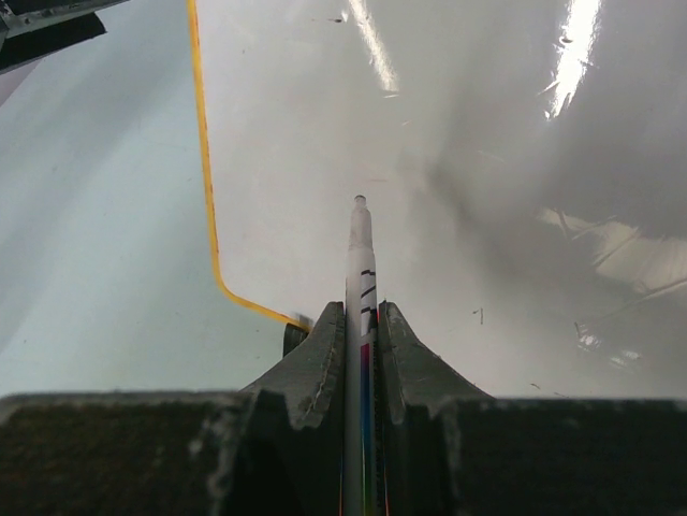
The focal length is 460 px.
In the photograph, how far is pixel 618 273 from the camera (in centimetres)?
18.9

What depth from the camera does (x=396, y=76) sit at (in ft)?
0.686

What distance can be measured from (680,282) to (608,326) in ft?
0.113

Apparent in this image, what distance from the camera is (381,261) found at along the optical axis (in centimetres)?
25.1

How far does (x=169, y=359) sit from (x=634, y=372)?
0.304 metres

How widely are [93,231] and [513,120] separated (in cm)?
39.5

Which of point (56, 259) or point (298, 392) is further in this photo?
point (56, 259)

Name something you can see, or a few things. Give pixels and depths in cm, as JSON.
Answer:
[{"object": "white marker", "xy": [362, 253], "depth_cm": 15.2}]

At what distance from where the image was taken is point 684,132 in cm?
15.9

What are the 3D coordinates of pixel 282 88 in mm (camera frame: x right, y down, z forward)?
(-31, -88, 242)

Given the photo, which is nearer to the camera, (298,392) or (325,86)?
(298,392)

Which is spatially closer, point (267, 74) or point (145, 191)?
point (267, 74)

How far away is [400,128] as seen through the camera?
0.217 metres

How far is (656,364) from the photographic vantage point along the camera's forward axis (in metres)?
0.194

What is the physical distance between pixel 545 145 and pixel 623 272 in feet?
0.205

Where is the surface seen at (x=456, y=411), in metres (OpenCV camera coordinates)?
(0.010, 0.013, 0.038)

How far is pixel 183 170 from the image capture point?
43.8cm

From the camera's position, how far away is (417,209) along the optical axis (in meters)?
0.228
